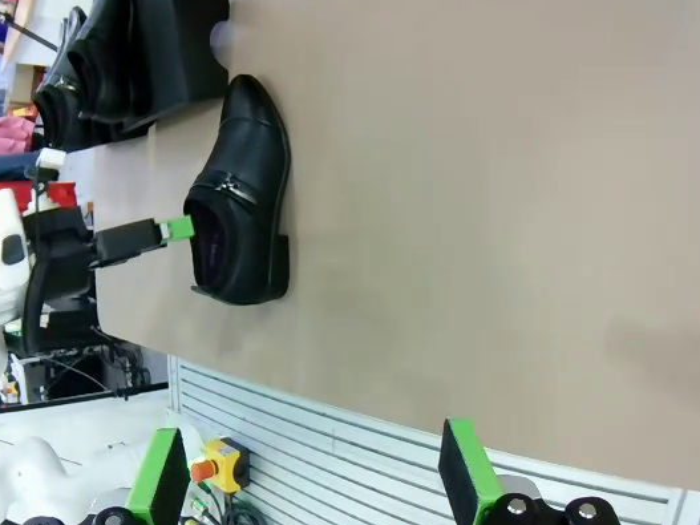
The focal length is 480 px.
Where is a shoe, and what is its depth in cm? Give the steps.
Position in the image: (241, 188)
Opposite edges: (190, 189), (285, 190)
Size in pixels = √((285 − 190)² + (190 − 189)²) = 95 px
Real size ≈ 10.3 cm
Distance = focal length × real size ÷ size in pixels = 480 × 10.3 ÷ 95 = 52.0 cm
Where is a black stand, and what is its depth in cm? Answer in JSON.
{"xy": [179, 48], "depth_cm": 54.3}
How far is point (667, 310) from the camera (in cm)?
26.4
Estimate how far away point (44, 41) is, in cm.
200.1
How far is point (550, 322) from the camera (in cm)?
33.0
